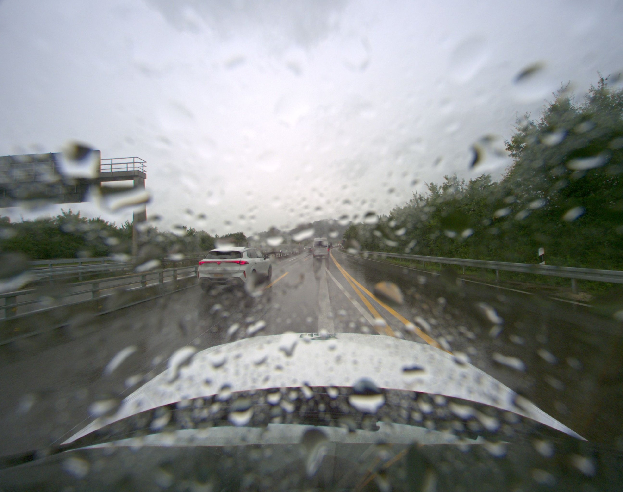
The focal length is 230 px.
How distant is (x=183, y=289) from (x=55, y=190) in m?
22.0

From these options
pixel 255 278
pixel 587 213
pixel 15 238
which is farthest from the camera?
pixel 15 238

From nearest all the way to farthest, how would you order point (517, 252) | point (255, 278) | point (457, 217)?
point (255, 278) < point (517, 252) < point (457, 217)

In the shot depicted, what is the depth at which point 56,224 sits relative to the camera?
34999 millimetres

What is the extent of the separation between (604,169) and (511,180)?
4422 millimetres

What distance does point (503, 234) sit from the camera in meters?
13.3

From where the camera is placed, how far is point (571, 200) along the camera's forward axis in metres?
9.43

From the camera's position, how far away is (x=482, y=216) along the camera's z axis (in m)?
15.1

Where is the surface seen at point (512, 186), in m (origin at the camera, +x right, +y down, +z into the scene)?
(11.26, -3.31, 13.37)

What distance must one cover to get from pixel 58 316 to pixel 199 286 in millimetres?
2887

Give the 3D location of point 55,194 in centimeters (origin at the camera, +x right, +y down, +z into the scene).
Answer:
(-2158, -406, 1934)

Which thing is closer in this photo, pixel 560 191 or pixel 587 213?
pixel 587 213

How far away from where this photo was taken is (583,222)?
9.44 meters

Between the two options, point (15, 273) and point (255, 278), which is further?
point (15, 273)

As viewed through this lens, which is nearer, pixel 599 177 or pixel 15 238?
pixel 599 177

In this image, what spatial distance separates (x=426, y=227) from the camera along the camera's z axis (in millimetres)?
22144

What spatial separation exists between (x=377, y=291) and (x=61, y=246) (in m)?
47.0

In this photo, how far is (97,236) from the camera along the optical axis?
134 feet

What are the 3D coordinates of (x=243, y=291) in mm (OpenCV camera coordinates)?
(-2274, 1446, 7291)

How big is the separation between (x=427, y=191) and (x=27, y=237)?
165 ft

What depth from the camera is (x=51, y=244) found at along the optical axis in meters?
32.9

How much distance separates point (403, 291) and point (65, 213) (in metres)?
51.8

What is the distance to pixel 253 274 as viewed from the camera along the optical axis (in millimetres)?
7297
